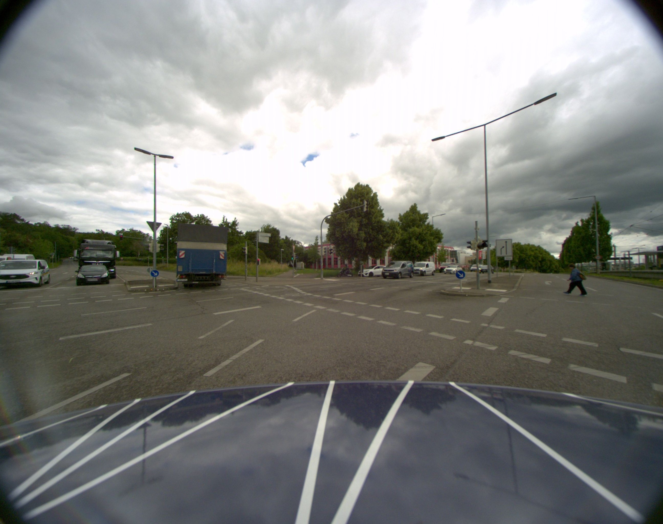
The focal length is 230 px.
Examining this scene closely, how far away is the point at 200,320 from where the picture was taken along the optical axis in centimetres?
685

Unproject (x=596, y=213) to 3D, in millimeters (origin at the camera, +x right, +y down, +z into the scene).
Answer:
(38698, -7496, 34165)

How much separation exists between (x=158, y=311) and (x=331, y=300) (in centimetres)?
639

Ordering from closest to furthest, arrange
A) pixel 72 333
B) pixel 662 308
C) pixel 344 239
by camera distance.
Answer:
pixel 72 333 → pixel 662 308 → pixel 344 239

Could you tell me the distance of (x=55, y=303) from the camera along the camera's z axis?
9879 millimetres

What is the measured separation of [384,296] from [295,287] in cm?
647

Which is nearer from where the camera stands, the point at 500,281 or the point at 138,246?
the point at 500,281

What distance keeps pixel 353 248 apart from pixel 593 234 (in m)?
35.6

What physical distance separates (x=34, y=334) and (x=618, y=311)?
1719 centimetres

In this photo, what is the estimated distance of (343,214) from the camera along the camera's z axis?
29.6m

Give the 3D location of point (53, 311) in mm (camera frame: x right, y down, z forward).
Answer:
(-9933, 1676, 8270)

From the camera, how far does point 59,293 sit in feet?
44.1

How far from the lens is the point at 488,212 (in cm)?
1603

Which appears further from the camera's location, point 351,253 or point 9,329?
point 351,253

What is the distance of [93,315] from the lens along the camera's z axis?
775cm

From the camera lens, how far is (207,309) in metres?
8.45

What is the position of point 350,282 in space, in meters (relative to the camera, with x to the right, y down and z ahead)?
(1.46, 1.52, 19.44)

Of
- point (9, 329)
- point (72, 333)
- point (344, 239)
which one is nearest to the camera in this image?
point (72, 333)

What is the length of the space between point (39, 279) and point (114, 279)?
25.5 feet

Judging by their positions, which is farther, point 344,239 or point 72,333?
point 344,239

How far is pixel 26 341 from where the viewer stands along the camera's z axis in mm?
5179

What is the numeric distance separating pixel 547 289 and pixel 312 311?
1523cm

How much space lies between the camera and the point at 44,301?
10535mm
